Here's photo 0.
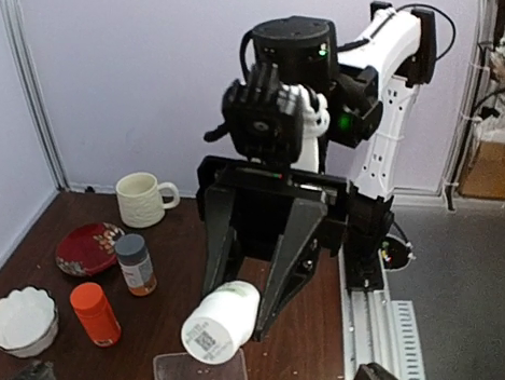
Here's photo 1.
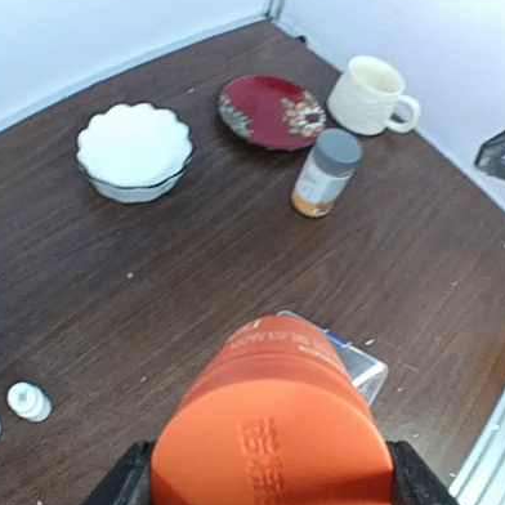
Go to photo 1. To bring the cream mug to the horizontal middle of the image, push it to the left.
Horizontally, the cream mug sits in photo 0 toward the left.
